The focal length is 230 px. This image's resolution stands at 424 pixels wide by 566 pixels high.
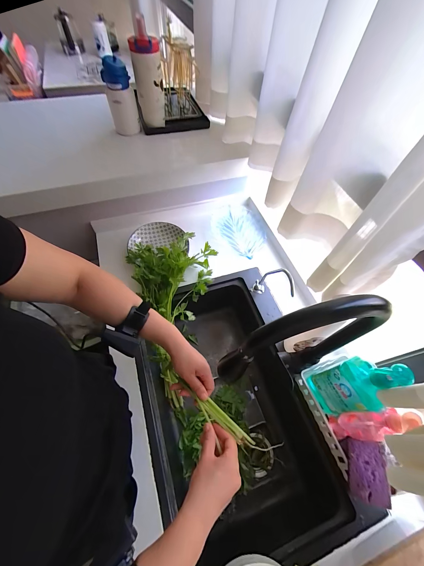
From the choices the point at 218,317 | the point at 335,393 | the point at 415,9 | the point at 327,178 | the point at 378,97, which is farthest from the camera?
the point at 218,317

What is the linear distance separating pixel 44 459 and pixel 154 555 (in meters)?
0.19

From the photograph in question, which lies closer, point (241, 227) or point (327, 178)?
point (327, 178)

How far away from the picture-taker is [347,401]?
467mm

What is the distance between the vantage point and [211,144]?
79.8 centimetres

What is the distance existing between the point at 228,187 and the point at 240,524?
1009 millimetres

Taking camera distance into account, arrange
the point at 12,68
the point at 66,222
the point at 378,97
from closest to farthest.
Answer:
1. the point at 378,97
2. the point at 66,222
3. the point at 12,68

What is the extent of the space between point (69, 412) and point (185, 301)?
1.356 ft

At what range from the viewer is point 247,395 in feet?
2.53

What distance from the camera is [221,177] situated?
773 mm

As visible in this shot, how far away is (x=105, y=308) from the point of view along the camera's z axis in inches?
15.96

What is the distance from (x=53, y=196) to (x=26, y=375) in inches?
19.48

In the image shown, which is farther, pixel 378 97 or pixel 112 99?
pixel 112 99

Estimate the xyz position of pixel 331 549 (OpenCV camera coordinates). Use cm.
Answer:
(23.8, 53.2, 45.4)

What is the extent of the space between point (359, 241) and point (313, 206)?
16.1 cm

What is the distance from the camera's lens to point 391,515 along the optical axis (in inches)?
18.84

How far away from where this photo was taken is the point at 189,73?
0.77 metres

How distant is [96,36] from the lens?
3.862ft

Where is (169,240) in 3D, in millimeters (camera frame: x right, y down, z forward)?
(-154, -152, 821)

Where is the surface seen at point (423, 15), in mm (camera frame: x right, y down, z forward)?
(245, -310, 263)

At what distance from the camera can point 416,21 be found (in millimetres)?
266

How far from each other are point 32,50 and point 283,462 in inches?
82.05

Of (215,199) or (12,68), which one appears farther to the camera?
(12,68)
